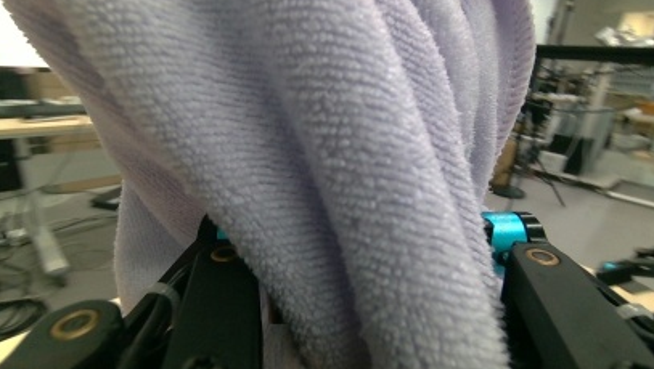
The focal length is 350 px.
distance camera to point [624, 143]: 141.9 inches
point [558, 283] distance from viewpoint: 2.6 inches
depth to point [15, 47]: 51.4 inches
distance from point [518, 315] to point [15, 47]: 71.5 inches
camera-to-point [534, 294] distance: 2.5 inches
